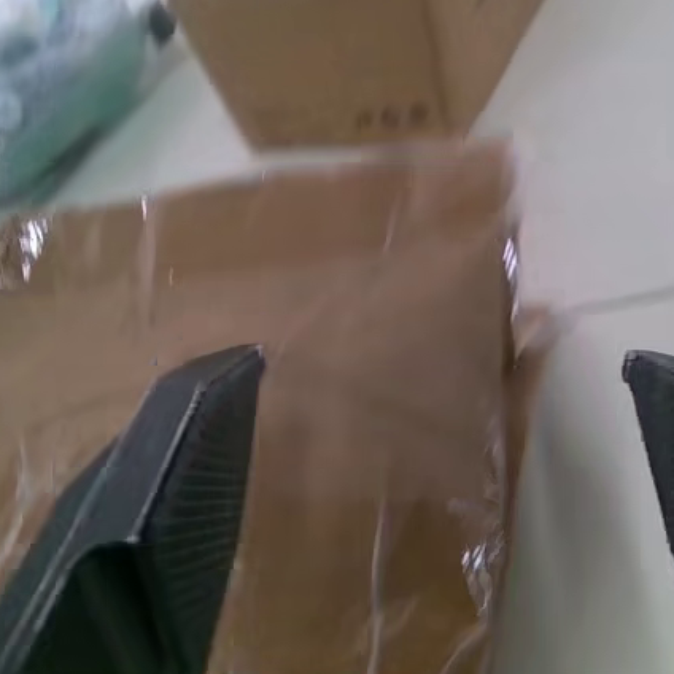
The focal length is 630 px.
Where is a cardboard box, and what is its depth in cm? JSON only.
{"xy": [347, 30], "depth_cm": 24.5}
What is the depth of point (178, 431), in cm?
6.8
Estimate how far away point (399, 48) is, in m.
0.244
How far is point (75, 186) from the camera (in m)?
0.394
